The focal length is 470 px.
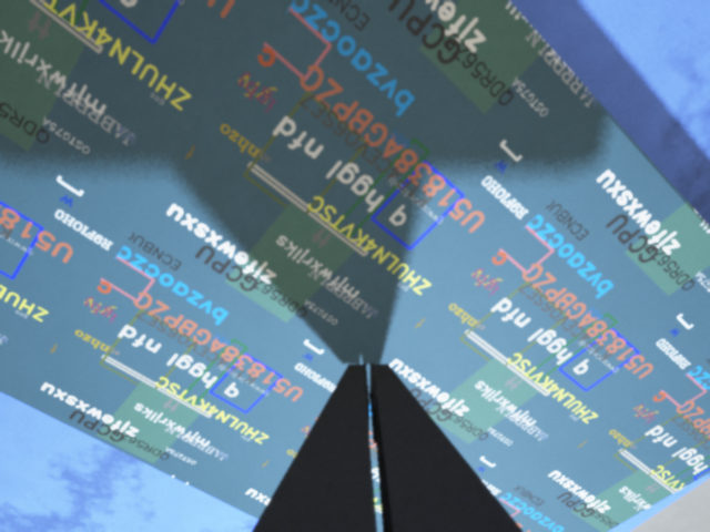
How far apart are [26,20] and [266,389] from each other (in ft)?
0.358

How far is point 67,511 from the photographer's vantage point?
216 mm

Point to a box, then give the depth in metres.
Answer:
[341, 239], 0.123 metres

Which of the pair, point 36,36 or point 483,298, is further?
point 483,298

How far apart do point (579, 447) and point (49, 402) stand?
172 mm

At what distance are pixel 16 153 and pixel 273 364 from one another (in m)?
0.084

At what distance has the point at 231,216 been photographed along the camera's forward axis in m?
0.119

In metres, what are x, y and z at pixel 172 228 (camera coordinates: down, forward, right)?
(-0.009, 0.121, -0.047)

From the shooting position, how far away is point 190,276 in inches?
5.02

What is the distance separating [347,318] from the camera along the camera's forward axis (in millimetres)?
134

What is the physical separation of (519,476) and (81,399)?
14.7 cm

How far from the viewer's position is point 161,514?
0.714 ft

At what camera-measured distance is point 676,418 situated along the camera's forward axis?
0.502 feet

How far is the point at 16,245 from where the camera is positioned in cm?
12.3

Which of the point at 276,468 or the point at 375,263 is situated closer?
the point at 375,263

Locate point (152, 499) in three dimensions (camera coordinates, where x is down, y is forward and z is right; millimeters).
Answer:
(105, 213, -91)

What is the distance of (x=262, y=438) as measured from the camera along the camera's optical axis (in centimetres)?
15.6

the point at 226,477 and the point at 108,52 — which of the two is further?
the point at 226,477
